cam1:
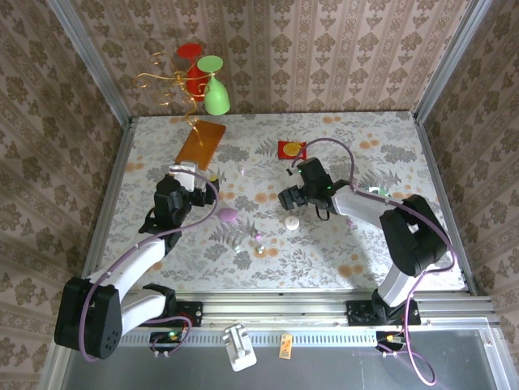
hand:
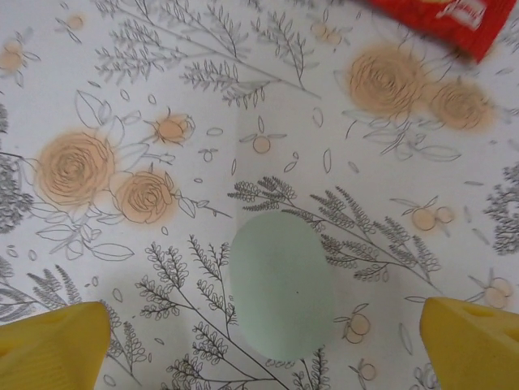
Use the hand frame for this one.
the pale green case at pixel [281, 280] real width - 1.9 inches.
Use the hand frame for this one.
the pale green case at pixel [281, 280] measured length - 2.7 inches.
